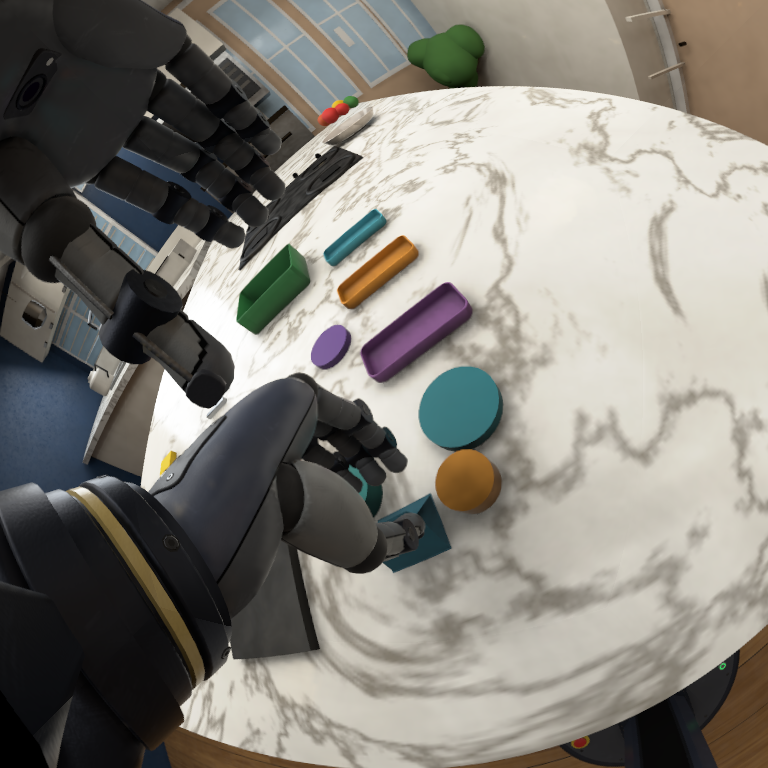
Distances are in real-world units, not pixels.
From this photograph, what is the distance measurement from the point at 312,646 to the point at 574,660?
214mm

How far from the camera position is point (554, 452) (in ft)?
0.671

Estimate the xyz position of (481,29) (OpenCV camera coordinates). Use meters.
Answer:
(0.751, -2.731, 1.394)

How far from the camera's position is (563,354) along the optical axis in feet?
0.758

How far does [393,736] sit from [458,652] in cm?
10.2

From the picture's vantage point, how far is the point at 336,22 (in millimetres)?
1627

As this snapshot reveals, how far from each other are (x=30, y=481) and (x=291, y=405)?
4163 millimetres

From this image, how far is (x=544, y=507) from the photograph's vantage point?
0.192 meters

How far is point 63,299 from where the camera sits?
7.543ft

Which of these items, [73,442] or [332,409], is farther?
[73,442]

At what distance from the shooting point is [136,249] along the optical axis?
2542 mm

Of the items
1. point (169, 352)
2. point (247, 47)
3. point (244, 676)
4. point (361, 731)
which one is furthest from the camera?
point (247, 47)

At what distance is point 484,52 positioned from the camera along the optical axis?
64.81 inches

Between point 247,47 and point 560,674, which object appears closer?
point 560,674

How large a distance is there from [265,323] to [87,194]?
11.578ft

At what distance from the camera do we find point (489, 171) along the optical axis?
15.79 inches

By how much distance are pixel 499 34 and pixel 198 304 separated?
275.9 cm

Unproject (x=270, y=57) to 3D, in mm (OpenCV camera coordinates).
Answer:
(-991, -2850, 1743)

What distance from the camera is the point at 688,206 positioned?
0.636 feet

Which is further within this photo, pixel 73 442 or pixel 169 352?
pixel 73 442

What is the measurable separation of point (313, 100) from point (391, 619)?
345.1 cm

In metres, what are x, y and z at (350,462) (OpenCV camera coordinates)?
(-0.021, 0.049, 0.200)

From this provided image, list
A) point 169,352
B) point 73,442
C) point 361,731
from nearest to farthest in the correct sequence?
point 169,352 → point 361,731 → point 73,442
